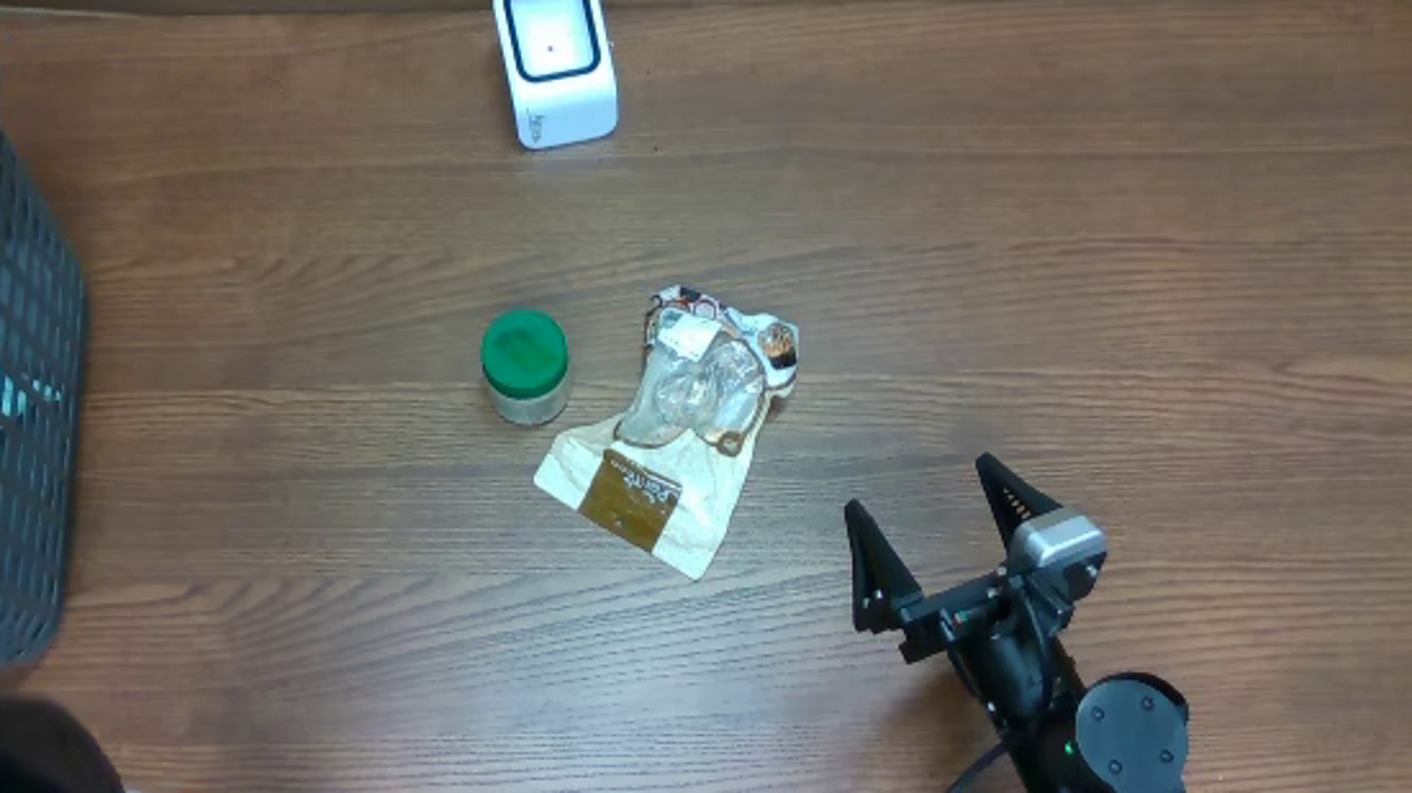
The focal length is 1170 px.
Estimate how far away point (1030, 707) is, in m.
0.666
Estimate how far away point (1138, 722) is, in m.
0.591
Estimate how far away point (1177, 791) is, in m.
0.578
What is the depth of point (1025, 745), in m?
0.667
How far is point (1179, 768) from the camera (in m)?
0.582
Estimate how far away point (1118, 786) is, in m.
0.579
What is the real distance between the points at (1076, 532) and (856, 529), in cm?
12.9
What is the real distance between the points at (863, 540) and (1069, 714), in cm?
15.9
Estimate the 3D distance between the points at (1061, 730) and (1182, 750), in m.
0.056
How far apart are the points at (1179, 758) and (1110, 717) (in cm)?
3.7
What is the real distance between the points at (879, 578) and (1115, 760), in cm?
16.0
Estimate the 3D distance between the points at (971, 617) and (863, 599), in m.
0.069
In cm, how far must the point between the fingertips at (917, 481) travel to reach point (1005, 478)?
5.3
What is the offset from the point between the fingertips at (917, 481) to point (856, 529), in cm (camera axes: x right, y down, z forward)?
-4.3, 2.9, -1.5
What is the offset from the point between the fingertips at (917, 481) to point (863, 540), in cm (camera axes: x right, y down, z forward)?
-4.1, 3.4, -2.8
